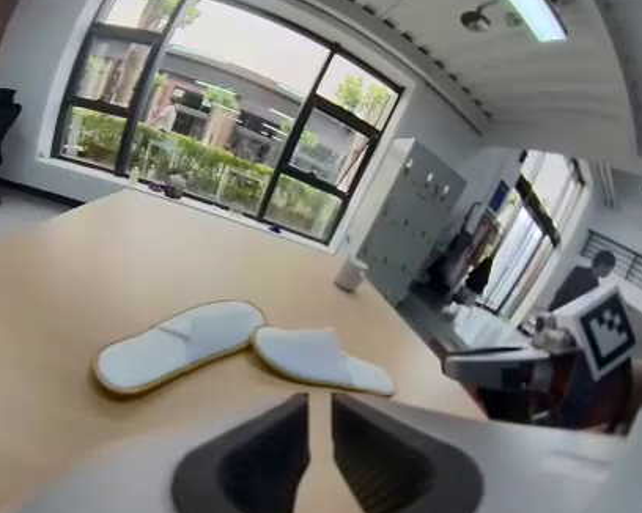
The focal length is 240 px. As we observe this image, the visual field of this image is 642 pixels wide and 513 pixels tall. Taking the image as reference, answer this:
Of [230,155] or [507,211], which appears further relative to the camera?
[507,211]

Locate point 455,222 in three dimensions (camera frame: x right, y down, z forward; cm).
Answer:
(175.2, -46.1, 289.5)

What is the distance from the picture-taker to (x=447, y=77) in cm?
208.5

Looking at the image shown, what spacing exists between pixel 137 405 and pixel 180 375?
0.06 m

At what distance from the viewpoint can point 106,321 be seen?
0.24 m

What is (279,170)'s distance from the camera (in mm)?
2438

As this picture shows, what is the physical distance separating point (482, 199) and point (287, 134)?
2629 mm

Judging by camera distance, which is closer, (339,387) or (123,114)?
(339,387)

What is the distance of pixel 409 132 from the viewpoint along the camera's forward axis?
2340 millimetres

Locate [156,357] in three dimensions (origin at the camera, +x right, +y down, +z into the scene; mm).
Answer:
(-191, 116, 225)

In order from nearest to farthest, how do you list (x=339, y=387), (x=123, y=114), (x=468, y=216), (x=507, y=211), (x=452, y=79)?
(x=339, y=387) < (x=123, y=114) < (x=452, y=79) < (x=468, y=216) < (x=507, y=211)

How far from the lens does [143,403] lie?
7.05 inches

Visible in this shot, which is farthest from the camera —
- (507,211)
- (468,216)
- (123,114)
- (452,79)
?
(507,211)

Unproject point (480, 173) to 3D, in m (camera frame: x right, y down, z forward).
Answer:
(2.073, -1.103, 2.737)

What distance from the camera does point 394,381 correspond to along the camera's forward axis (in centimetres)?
41.3

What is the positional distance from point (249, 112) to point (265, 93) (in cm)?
24.9

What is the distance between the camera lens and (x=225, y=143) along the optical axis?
2.24 meters

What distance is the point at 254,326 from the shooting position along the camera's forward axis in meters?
0.36

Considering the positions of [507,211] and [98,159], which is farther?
[507,211]

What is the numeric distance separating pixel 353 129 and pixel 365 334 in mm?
2546

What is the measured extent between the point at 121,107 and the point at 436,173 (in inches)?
124.85

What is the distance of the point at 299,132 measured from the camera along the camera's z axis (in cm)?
233.7

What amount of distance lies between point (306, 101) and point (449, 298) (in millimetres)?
2974
